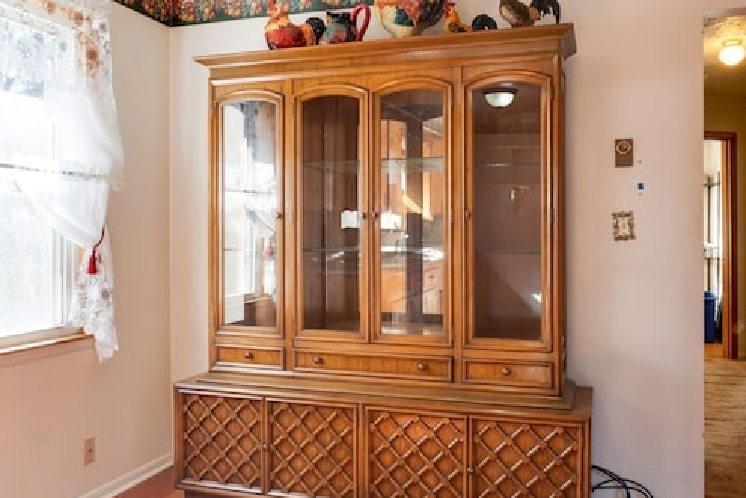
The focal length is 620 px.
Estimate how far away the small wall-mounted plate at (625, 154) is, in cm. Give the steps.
Endpoints: (624, 138), (624, 167)
Actual span ≈ 13.1 cm
Span in pixels = 167 − 138 = 29 px
Depth = focal length × actual span ÷ span in pixels = 620 × 13.1 ÷ 29 = 280.1 cm
